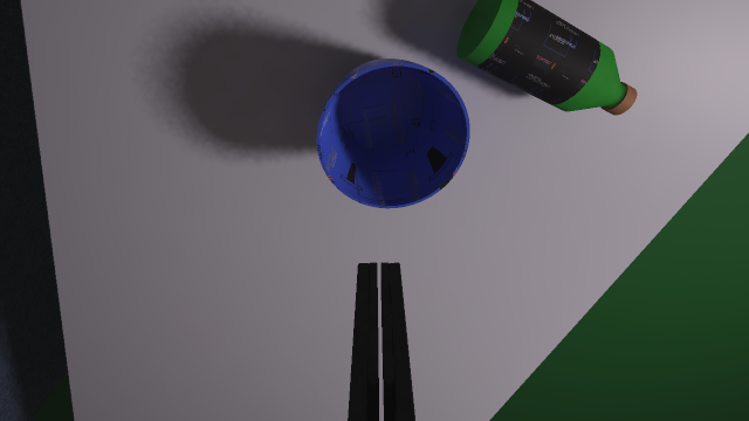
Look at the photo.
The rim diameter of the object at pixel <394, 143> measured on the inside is 123 mm.
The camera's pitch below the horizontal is 57 degrees.
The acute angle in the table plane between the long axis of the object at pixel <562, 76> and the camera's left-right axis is 25 degrees.
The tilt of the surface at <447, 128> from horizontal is 81 degrees.
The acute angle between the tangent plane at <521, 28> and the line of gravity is 74 degrees.
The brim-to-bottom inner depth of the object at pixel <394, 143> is 97 mm.
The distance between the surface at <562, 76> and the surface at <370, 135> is 191 mm.
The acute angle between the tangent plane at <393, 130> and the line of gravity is 90 degrees.
